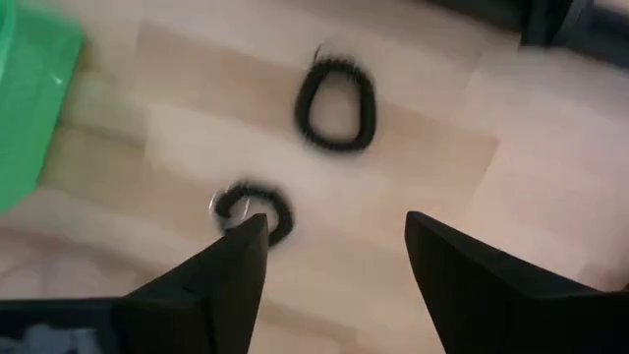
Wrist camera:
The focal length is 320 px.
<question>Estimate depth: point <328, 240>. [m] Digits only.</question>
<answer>0.221</answer>
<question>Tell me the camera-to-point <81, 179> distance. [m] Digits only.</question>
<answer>0.226</answer>
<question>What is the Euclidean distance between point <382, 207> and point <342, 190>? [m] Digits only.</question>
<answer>0.029</answer>
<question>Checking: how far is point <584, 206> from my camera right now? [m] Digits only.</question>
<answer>0.197</answer>
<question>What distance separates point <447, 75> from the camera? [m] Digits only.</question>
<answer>0.184</answer>
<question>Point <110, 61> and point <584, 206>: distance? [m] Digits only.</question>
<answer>0.311</answer>
